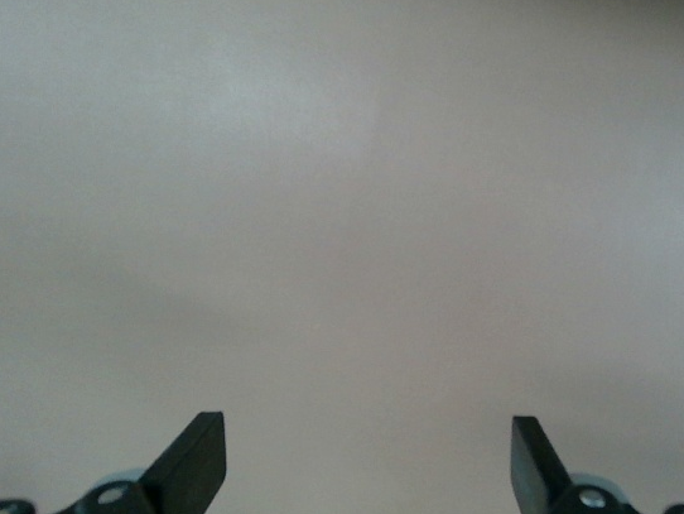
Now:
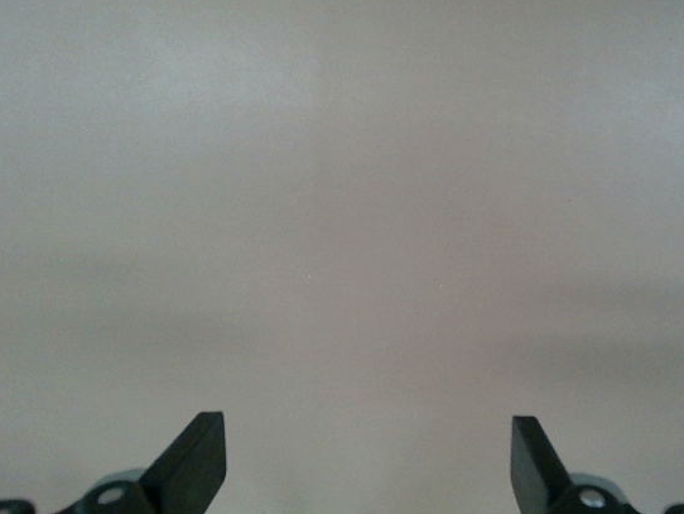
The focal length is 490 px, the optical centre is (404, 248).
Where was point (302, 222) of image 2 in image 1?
[323, 269]
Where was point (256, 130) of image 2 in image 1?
[300, 170]
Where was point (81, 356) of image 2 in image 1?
[69, 354]
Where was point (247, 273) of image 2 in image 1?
[257, 308]
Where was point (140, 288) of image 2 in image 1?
[146, 299]
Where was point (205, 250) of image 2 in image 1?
[220, 276]
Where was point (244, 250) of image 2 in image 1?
[259, 284]
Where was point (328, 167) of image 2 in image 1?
[362, 221]
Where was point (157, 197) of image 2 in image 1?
[186, 213]
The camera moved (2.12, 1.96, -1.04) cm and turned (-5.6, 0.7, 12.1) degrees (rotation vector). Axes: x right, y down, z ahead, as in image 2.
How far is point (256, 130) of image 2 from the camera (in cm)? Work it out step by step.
Match in image 1: (300, 170)
Lens distortion: small
With the camera's turn undone = (300, 170) rotated by (5.6, -0.7, -12.1) degrees = (272, 145)
Disparity in x = 272 - 256 = 16 px
Pixels from centre = 272 - 404 = -132 px
Depth = (focal length · move right - pixels from centre · move ahead) / disparity = (490 · 2.12 - (-132) · (-1.04)) / 16 = (1038.8 - 137.28) / 16 = 901.52 / 16 = 56.3 cm
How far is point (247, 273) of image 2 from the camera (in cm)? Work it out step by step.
Match in image 1: (257, 308)
Lens distortion: small
With the camera's turn undone = (257, 308) rotated by (5.6, -0.7, -12.1) degrees = (263, 290)
Disparity in y = 290 - 273 = 17 px
Pixels from centre = 290 - 248 = 42 px
Depth = (focal length · move down - pixels from centre · move ahead) / disparity = (490 · 1.96 - 42 · (-1.04)) / 17 = (960.4 - (-43.68)) / 17 = 1004.08 / 17 = 59.1 cm
